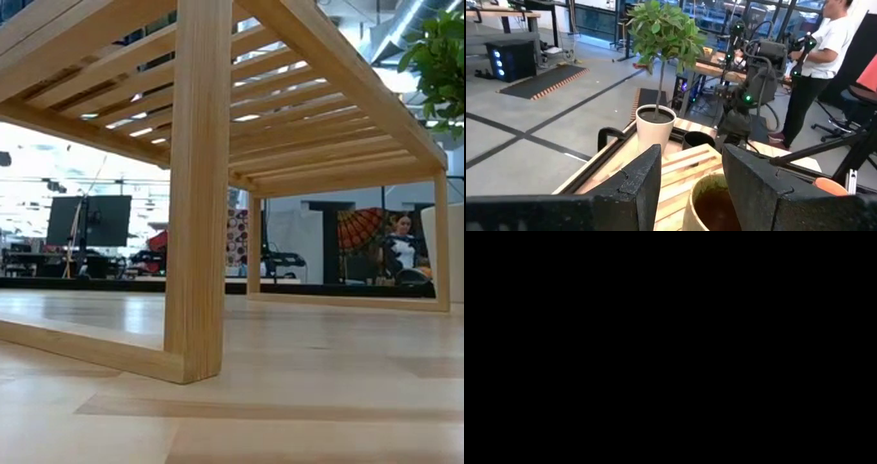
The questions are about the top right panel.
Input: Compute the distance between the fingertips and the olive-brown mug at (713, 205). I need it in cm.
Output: 20.5 cm
